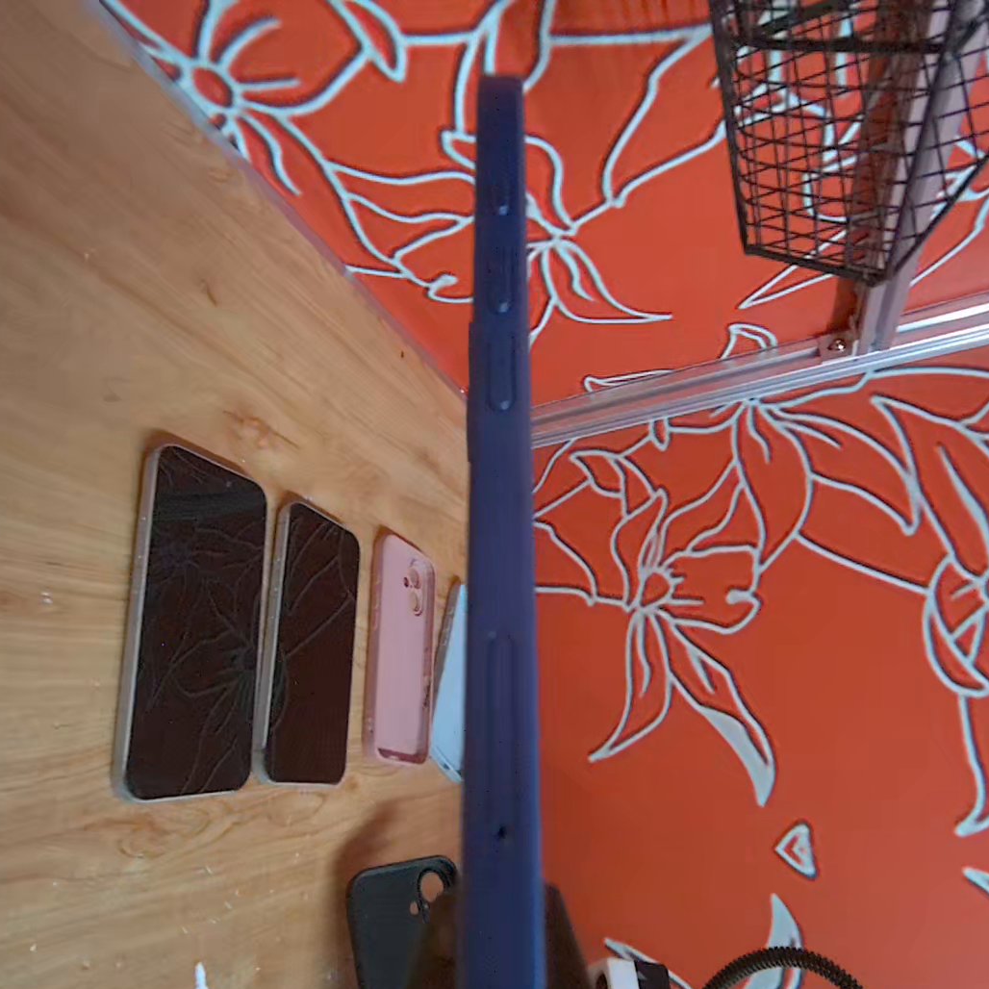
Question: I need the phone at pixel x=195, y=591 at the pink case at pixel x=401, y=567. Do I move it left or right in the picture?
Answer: Right

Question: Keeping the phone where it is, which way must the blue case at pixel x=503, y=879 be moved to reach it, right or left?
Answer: Left

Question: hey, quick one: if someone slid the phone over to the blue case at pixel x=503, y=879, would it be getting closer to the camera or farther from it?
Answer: Closer

